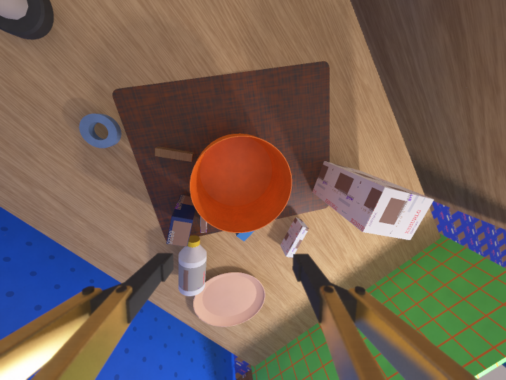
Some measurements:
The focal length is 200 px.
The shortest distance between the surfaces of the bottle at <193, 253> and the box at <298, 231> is 19.8 centimeters.
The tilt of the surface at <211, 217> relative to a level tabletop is 89 deg.
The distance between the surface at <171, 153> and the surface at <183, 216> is 13.0 centimeters.
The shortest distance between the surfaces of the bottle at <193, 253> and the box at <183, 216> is 3.1 centimeters.
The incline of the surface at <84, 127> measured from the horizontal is 1 deg.
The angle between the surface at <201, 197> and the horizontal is 85 deg.
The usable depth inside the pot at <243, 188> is 10.4 centimeters.
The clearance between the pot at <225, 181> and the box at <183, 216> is 1.7 centimeters.
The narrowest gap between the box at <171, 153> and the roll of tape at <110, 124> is 6.9 centimeters.
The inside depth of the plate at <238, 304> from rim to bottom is 1.4 centimeters.
